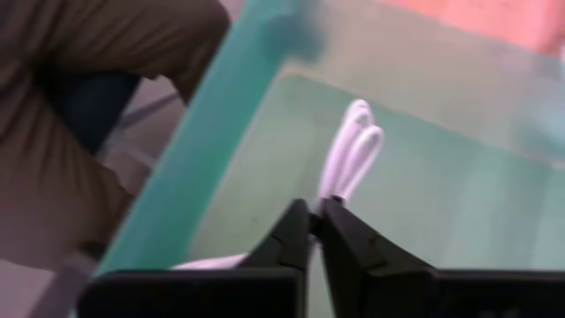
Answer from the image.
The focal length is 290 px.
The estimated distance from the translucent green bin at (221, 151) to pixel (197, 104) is 4.3cm.
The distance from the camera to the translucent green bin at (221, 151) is 15.9cm.
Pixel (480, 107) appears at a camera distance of 17.7cm.
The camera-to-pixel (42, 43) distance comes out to 42.3cm.
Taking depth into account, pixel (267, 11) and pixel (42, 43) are 45.8cm apart.
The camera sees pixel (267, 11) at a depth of 15.2cm.
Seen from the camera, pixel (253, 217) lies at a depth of 16.3cm.
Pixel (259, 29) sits 15.0cm from the camera.
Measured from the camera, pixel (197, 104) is 12.1cm away.
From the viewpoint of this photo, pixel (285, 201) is 16.5cm away.
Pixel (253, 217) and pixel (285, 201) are 2.0cm apart.
